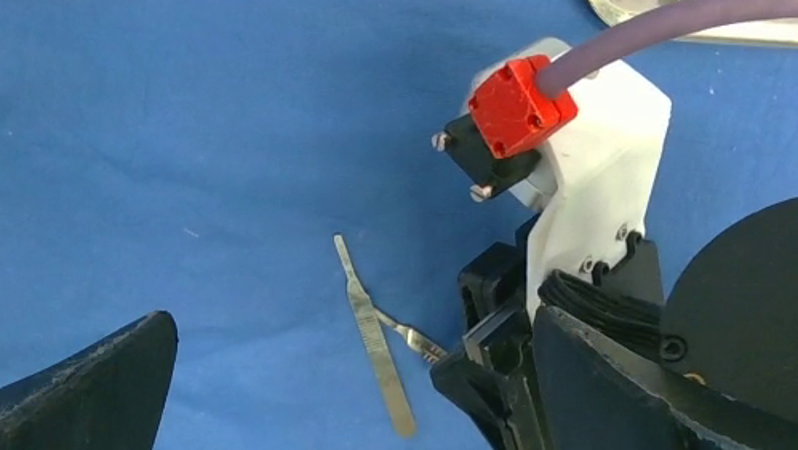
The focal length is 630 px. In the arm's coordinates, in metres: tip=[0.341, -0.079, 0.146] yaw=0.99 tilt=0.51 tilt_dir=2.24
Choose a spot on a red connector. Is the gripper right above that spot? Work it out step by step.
Red connector: at (515, 117)
Spot straight below the gripper: (314, 168)
Offset right in the image ~ 0.044 m
Offset up in the image ~ 0.043 m
Image right, in the arm's axes = (cos(yaw), sin(yaw)) = (cos(0.99), sin(0.99)) = (0.549, 0.836)
Image up, in the arm's axes = (-sin(yaw), cos(yaw)) = (-0.836, 0.549)
Move = offset right * image right + offset up * image up = 0.044 * (0.549, 0.836) + 0.043 * (-0.836, 0.549) = (-0.012, 0.060) m
Goal = tip + move = (0.341, -0.079) + (-0.012, 0.060) = (0.329, -0.019) m
Length of the move = sqrt((-0.012)**2 + 0.060**2) = 0.061 m
Lined up (within 0.02 m)? 0.061 >= 0.02, so no
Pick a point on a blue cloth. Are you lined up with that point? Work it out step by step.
Blue cloth: at (171, 56)
Spot straight below the gripper: (314, 168)
Offset right in the image ~ -0.054 m
Offset up in the image ~ 0.047 m
Image right, in the arm's axes = (cos(yaw), sin(yaw)) = (cos(0.99), sin(0.99)) = (0.549, 0.836)
Image up, in the arm's axes = (-sin(yaw), cos(yaw)) = (-0.836, 0.549)
Move = offset right * image right + offset up * image up = -0.054 * (0.549, 0.836) + 0.047 * (-0.836, 0.549) = (-0.069, -0.019) m
Goal = tip + move = (0.341, -0.079) + (-0.069, -0.019) = (0.272, -0.098) m
Length of the move = sqrt((-0.069)**2 + (-0.019)**2) = 0.072 m
Lined up (within 0.02 m)? 0.072 >= 0.02, so no
